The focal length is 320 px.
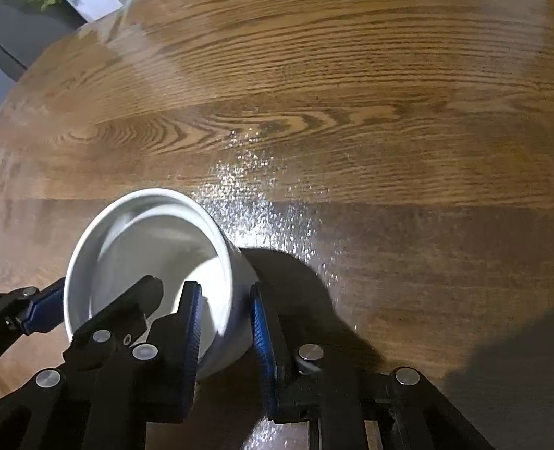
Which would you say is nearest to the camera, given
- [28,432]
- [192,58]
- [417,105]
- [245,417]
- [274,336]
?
[28,432]

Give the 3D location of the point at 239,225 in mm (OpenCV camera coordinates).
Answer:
(-20, 0, 176)

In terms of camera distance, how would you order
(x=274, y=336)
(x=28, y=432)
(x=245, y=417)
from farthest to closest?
(x=245, y=417)
(x=274, y=336)
(x=28, y=432)

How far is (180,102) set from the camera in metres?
0.227

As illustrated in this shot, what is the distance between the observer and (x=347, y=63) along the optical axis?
0.634 ft

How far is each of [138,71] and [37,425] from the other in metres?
0.304

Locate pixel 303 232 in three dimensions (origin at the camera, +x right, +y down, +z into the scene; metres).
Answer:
(0.014, 0.004, 0.164)

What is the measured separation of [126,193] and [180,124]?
6.3 centimetres

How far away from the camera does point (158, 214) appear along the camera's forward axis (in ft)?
0.423

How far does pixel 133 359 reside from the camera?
0.070m

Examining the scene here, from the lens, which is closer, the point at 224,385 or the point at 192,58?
the point at 224,385

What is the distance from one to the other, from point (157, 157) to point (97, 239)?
10.3 centimetres

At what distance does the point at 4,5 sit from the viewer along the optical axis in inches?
24.67

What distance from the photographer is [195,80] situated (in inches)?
9.09

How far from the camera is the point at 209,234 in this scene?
11.1 cm

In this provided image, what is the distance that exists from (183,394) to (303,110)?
17.0cm

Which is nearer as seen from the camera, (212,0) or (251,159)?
(251,159)

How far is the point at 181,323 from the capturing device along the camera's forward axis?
0.090m

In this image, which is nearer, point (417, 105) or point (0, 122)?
point (417, 105)

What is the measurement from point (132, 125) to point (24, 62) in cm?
110.6

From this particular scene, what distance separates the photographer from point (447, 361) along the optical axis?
0.403 feet

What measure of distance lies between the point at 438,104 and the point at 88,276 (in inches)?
8.20

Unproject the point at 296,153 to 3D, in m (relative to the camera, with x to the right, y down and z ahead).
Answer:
(0.012, -0.041, 0.181)
